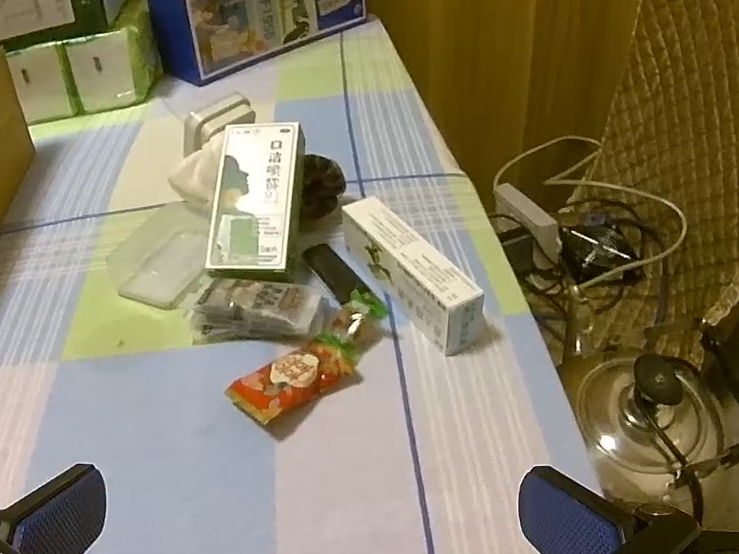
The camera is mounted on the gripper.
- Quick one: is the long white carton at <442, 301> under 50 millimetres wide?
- yes
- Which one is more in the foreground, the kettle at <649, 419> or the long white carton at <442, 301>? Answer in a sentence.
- Comparing the kettle at <649, 419> and the long white carton at <442, 301>, the smaller distance from the camera belongs to the long white carton.
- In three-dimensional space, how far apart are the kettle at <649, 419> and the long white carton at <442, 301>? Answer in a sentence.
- Going straight from the kettle at <649, 419> to the long white carton at <442, 301> covers 10.6 inches.
